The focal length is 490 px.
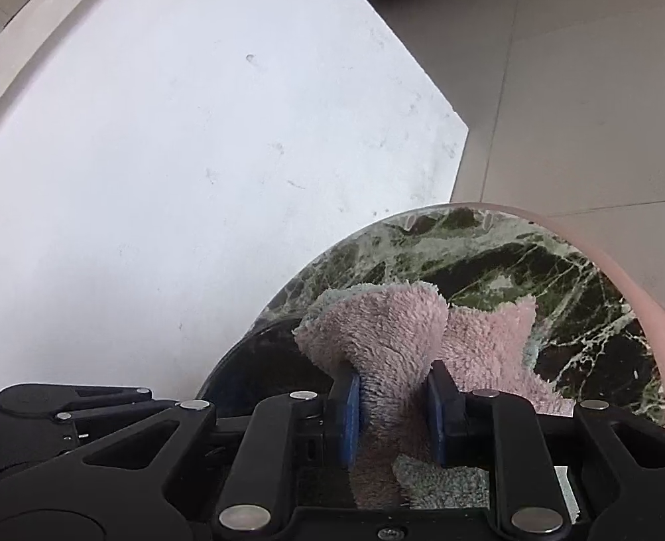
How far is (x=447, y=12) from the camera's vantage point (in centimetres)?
146.1

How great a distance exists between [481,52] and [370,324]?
130.9cm

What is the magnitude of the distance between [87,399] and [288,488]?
209 millimetres

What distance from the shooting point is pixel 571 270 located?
0.680 ft

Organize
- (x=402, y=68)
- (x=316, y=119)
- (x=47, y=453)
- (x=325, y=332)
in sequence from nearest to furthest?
(x=325, y=332) → (x=47, y=453) → (x=316, y=119) → (x=402, y=68)

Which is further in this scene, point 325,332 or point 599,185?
point 599,185

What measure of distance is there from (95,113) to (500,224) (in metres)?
0.48

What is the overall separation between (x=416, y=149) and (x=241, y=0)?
457 mm

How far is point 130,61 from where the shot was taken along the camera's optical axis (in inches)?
21.48

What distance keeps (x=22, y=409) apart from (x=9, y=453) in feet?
0.13

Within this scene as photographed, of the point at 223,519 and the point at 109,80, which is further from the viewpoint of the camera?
the point at 109,80

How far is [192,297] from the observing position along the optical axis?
60.7 cm

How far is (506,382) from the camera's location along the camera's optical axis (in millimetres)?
143

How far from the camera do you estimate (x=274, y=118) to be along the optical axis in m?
0.71

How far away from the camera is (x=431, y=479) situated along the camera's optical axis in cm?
13.0

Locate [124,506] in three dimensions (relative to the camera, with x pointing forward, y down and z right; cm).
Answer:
(6.1, 3.3, -3.1)

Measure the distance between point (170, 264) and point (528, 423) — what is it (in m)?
0.56

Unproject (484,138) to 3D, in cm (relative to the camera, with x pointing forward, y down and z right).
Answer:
(105.3, -30.0, 34.1)

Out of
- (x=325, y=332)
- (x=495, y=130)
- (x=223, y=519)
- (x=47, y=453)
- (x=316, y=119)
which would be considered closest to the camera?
(x=223, y=519)

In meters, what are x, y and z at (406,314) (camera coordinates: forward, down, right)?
(0.141, 0.013, 0.021)

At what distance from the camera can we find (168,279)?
0.58 metres

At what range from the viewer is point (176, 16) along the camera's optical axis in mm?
590

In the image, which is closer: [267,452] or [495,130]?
[267,452]
